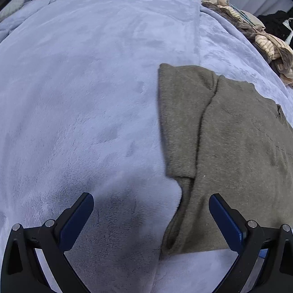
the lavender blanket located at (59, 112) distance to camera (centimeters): 12.9
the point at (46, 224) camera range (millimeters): 58
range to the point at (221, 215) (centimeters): 7.8
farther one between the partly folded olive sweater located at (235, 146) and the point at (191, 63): point at (191, 63)
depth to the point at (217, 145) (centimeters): 14.9
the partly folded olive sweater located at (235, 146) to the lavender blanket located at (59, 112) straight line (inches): 8.6
